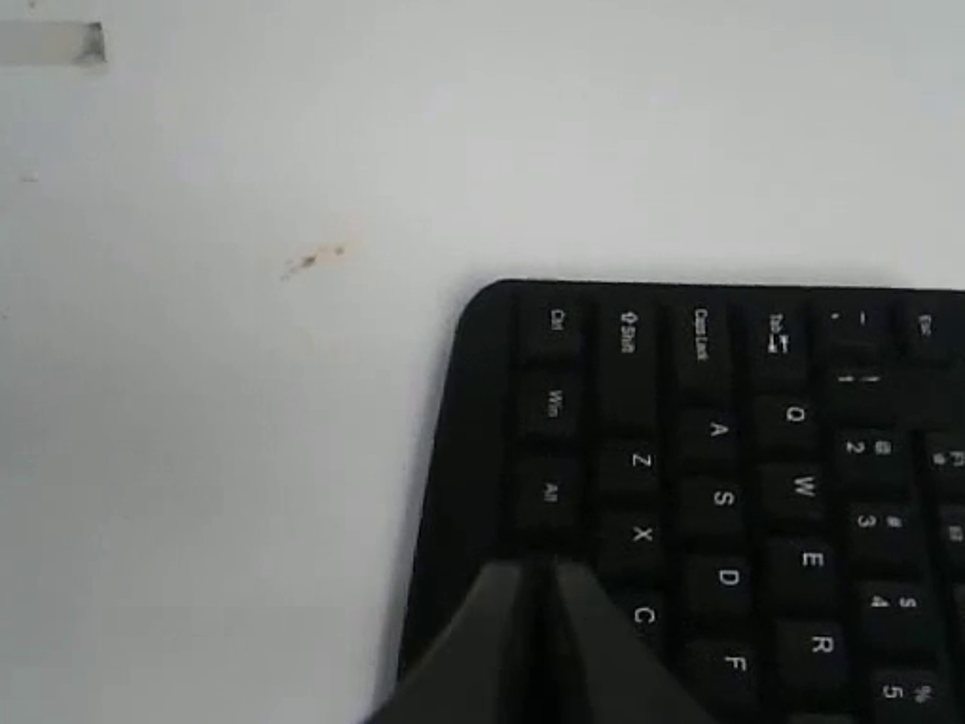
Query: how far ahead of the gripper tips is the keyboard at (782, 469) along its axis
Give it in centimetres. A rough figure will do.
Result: Roughly 10 centimetres ahead of the tips.
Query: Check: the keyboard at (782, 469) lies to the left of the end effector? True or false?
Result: False
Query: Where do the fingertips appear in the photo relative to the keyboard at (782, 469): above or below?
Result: In the photo, the fingertips are below the keyboard at (782, 469).
